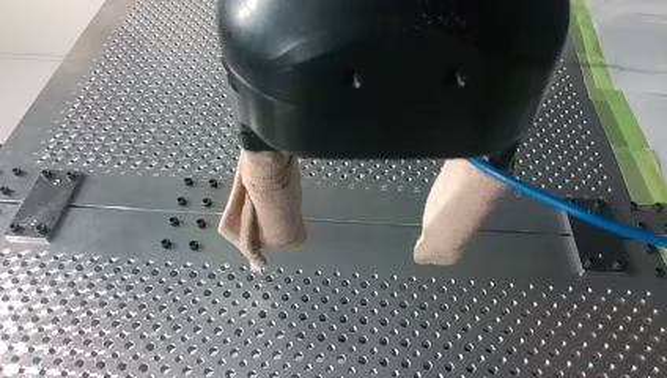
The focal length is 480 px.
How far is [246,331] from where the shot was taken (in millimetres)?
461

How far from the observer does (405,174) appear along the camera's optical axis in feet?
1.940

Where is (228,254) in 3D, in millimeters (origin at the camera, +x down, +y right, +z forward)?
(54, -119, 516)

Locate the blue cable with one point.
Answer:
(567, 207)

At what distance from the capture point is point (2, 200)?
1.832ft

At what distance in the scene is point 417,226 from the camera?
542mm

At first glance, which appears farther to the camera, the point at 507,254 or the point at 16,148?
the point at 16,148

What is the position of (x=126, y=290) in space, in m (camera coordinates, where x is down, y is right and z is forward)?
(0.088, -0.216, 0.488)

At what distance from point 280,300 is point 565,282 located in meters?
0.295

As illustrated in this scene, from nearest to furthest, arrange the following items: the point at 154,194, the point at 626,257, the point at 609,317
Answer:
1. the point at 609,317
2. the point at 626,257
3. the point at 154,194

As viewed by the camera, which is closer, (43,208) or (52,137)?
(43,208)

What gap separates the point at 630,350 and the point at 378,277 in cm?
24.6

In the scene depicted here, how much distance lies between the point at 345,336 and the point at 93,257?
0.282 m

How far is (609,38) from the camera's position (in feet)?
2.566

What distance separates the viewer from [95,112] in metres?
0.658

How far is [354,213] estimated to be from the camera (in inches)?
21.77

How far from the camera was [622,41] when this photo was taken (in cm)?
77.9

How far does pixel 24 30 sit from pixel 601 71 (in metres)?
1.772
